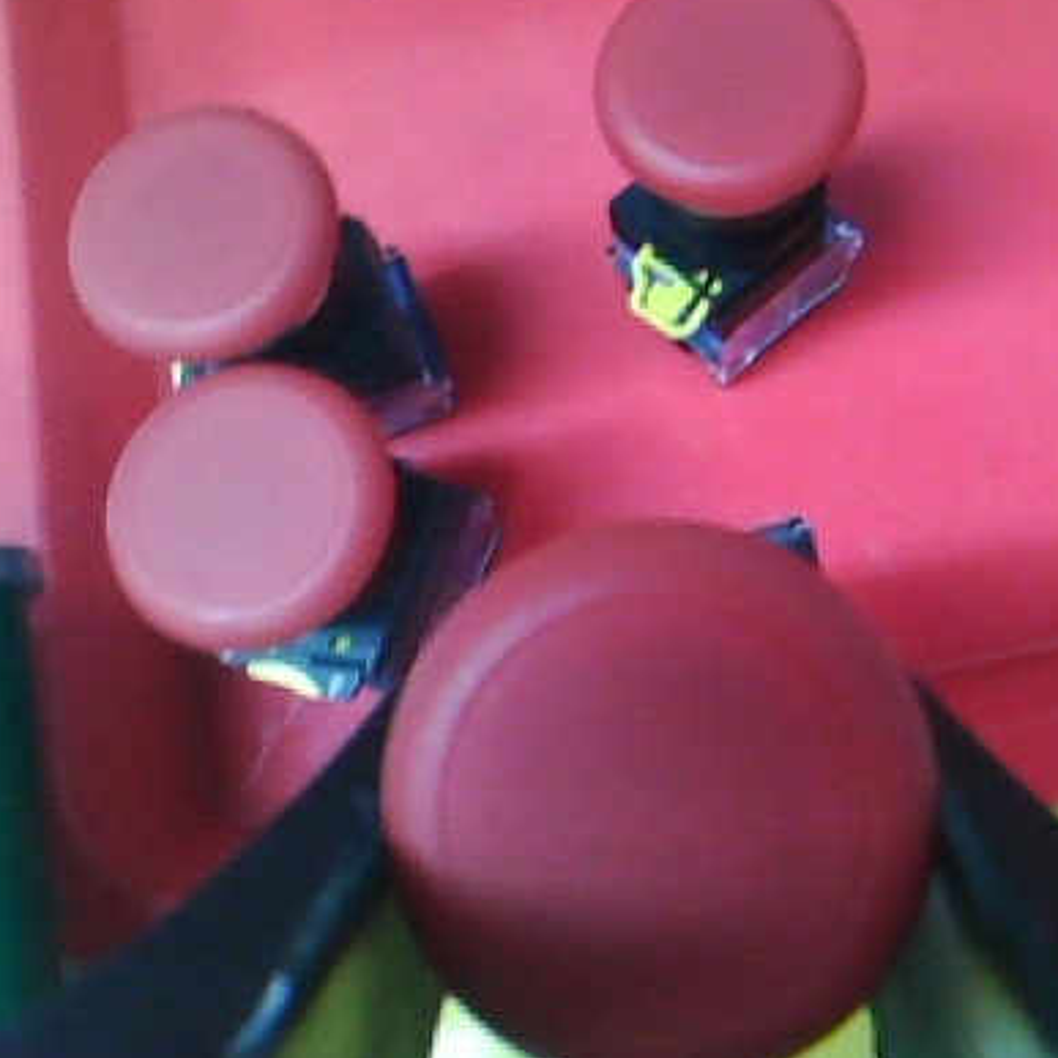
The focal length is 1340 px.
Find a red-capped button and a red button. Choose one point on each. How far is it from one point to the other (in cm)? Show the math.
Red-capped button: at (660, 766), depth ≈ 8.4 cm
Red button: at (209, 214), depth ≈ 19.1 cm
Gap in the image plane ≈ 8.0 cm
Depth gap = 19.1 - 8.4 = 10.7 cm
Total distance = sqrt(gap in the image plane^2 + depth gap^2) = sqrt(8.0^2 + 10.7^2) = 13.4 cm
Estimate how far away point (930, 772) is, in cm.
9.0
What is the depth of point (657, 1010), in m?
0.081
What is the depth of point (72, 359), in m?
0.246
